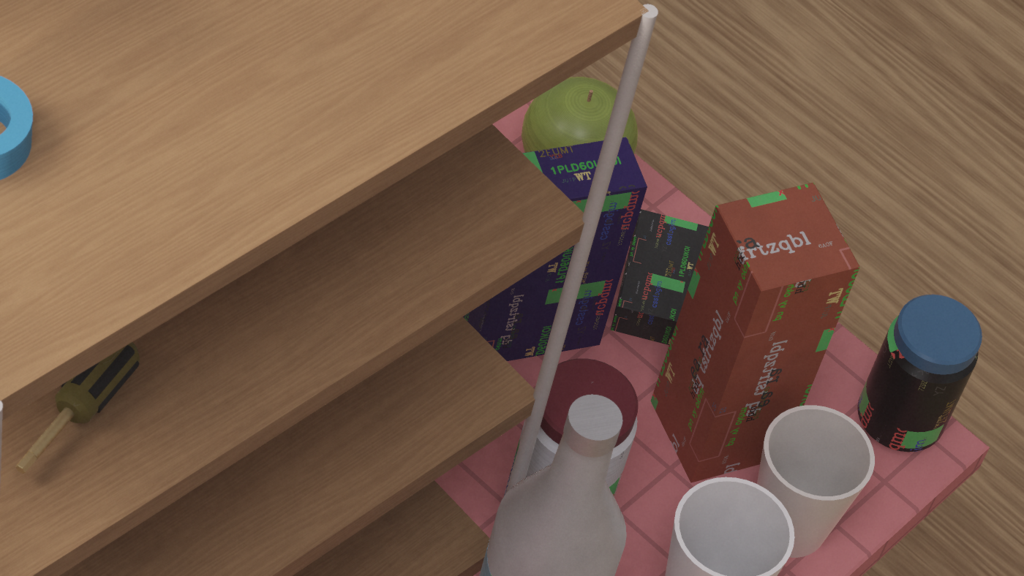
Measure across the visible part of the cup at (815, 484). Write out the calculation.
Physical size ≈ 6.9 cm
Edges: (763, 445), (848, 508)
Apparent size = sqrt((848 - 763)^2 + (508 - 445)^2) = 106 px
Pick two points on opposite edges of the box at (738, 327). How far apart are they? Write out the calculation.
Physical size ≈ 9.6 cm
Edges: (681, 309), (823, 356)
Apparent size = sqrt((823 - 681)^2 + (356 - 309)^2) = 150 px
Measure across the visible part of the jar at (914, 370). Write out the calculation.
Physical size ≈ 5.9 cm
Edges: (878, 354), (961, 391)
Apparent size = sqrt((961 - 878)^2 + (391 - 354)^2) = 91 px
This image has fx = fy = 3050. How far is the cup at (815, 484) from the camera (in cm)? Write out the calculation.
Distance = focal length * physical size / apparent size = 3050 * 6.9 / 106 = 198.5 cm
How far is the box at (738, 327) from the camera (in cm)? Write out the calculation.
Distance = focal length * physical size / apparent size = 3050 * 9.6 / 150 = 195.2 cm
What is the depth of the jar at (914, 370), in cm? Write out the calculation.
Distance = focal length * physical size / apparent size = 3050 * 5.9 / 91 = 197.7 cm
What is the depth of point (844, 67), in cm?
322.4
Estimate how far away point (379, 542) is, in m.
1.93
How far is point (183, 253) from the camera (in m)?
1.40
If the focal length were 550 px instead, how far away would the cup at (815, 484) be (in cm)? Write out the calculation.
Distance = focal length * physical size / apparent size = 550 * 6.9 / 106 = 35.8 cm
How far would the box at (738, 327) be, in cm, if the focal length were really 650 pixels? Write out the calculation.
Distance = focal length * physical size / apparent size = 650 * 9.6 / 150 = 41.6 cm
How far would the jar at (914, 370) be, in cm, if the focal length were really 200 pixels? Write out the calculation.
Distance = focal length * physical size / apparent size = 200 * 5.9 / 91 = 13.0 cm
